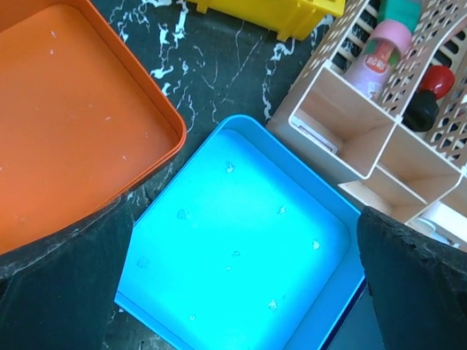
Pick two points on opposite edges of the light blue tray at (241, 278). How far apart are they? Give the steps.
Actual size ≈ 19.2 cm
Edges: (161, 194), (335, 323)
Size in the image = √((335 - 161)² + (323 - 194)²) = 217 px
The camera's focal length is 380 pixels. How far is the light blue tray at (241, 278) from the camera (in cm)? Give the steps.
Depth = focal length · actual size / size in the image = 380 · 19.2 / 217 = 33.6 cm
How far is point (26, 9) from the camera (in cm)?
33.2
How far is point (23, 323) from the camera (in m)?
0.08
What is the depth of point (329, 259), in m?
0.39
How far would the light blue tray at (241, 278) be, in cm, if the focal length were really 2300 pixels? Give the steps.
Depth = focal length · actual size / size in the image = 2300 · 19.2 / 217 = 203.5 cm
